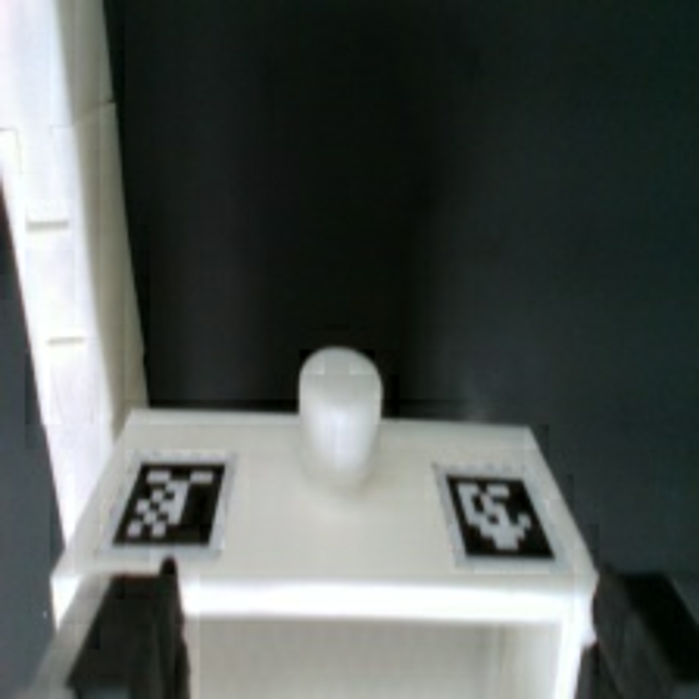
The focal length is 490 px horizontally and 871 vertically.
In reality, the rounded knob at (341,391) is 1.7 cm wide.
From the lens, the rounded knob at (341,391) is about 10.6 cm away.
